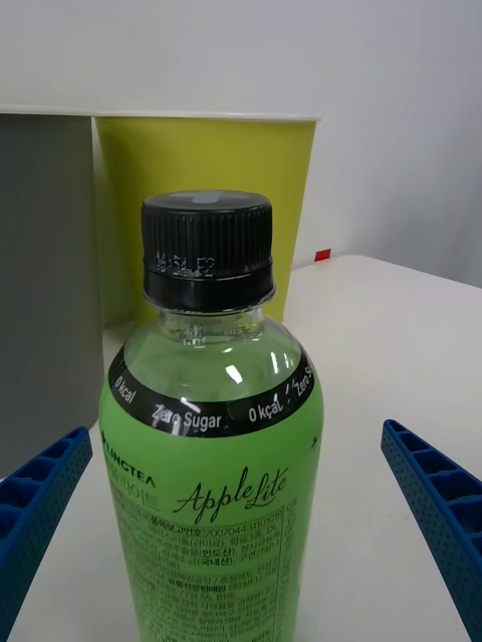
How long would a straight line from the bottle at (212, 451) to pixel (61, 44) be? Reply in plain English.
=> Measured in 3D, the distance from the bottle at (212, 451) to pixel (61, 44) is 41.3 cm.
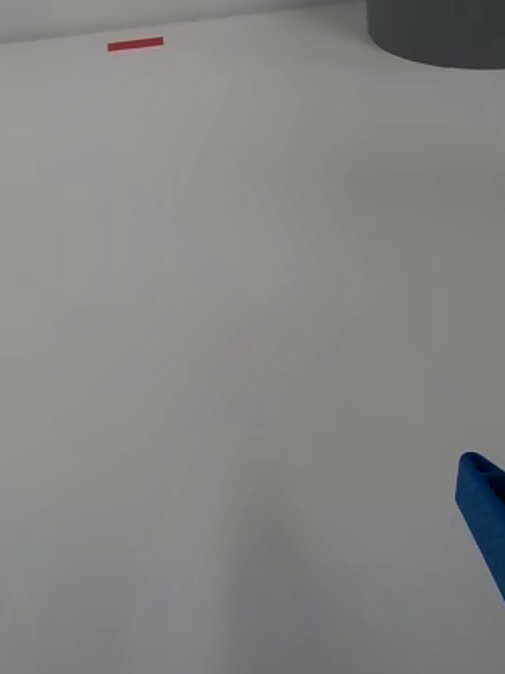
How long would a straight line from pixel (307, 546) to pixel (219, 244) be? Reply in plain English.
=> Measured in 3D, the distance from pixel (307, 546) to pixel (219, 244) is 15.8 cm.
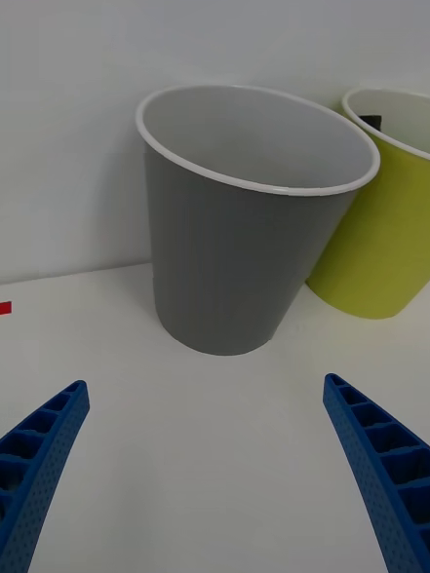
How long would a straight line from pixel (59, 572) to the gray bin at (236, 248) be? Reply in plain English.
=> Measured in 3D, the distance from pixel (59, 572) to the gray bin at (236, 248) is 26.8 cm.
